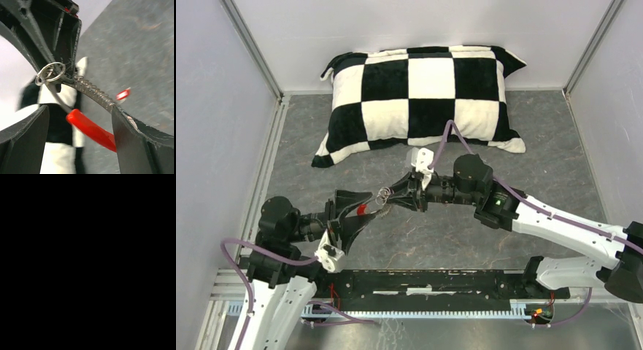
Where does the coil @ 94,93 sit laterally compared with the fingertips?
Approximately 1.7 cm right.

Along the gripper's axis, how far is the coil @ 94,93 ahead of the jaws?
Approximately 3.3 cm.

